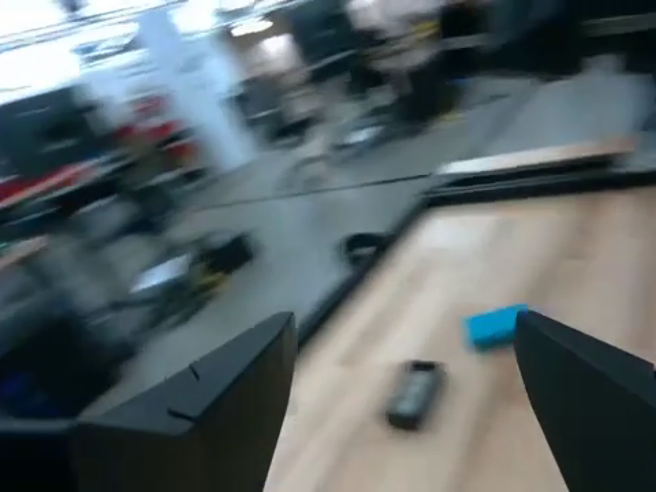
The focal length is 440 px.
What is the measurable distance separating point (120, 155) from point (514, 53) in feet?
10.76

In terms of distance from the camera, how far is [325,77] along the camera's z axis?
4.64 metres

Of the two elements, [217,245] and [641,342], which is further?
[217,245]

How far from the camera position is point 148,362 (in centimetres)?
271.9

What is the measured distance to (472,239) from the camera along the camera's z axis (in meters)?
0.56

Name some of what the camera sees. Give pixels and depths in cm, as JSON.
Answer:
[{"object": "teal block", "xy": [494, 325], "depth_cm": 38.7}, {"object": "dark rectangle", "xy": [412, 391], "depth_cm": 36.7}]

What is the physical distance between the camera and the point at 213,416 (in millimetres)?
64

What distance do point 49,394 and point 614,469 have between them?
9.420 feet

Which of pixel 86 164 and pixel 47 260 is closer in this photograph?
pixel 47 260

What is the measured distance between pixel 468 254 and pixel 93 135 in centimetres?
307.5

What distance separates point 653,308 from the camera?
342mm

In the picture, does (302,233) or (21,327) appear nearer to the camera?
(21,327)

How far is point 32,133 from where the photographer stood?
2.74 meters

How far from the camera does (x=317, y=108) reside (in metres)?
4.79

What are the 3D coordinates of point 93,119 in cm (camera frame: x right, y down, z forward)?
(-151.0, -82.0, 300.7)

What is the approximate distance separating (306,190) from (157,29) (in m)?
2.15

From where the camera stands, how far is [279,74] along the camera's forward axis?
185.85 inches

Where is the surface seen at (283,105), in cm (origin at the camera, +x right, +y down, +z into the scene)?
(-46.3, -149.8, 480.9)
